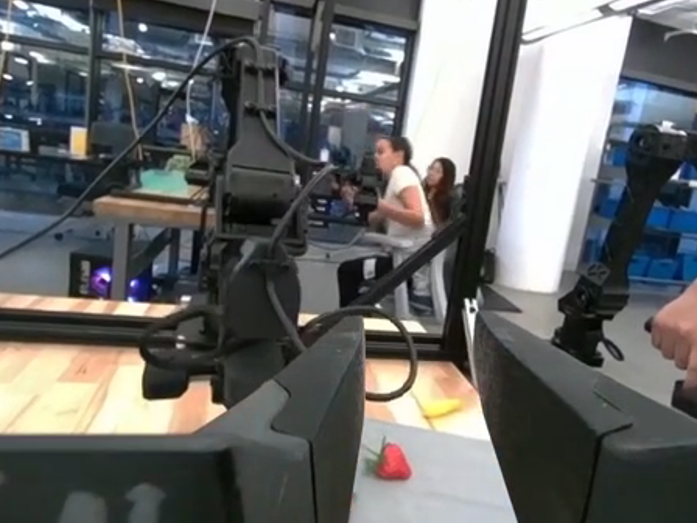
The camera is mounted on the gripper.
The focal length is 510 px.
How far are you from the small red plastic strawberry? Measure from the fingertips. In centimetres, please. 42.4 cm
